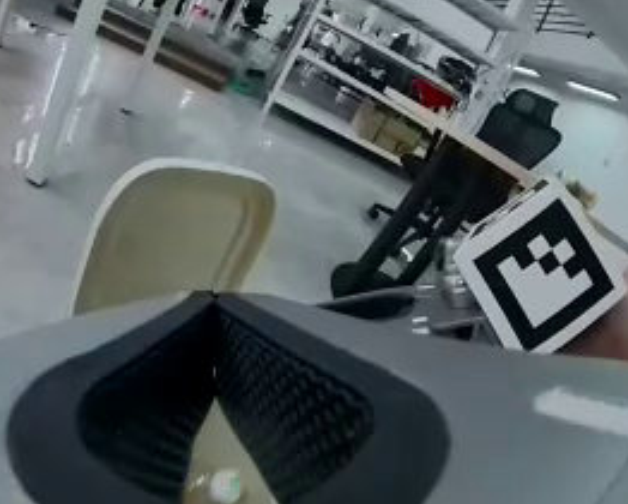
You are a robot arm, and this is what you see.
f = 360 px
(1) How far is the surface at (351, 282) from me, looking through this camera (meters)? A rough figure will do. Just the number.
Solution: 1.4
(2) closer to camera: the surface at (358, 219) or the surface at (473, 248)?
Solution: surface at (473, 248)
(3) Kindly provide the distance between the surface at (240, 82) and the surface at (82, 234). Answer in meters. A rough figure will do. Just the number.
Solution: 2.9
(4) Camera-to-surface at (233, 140) range (meters)? A rough figure will do. Just the number.
Solution: 2.1
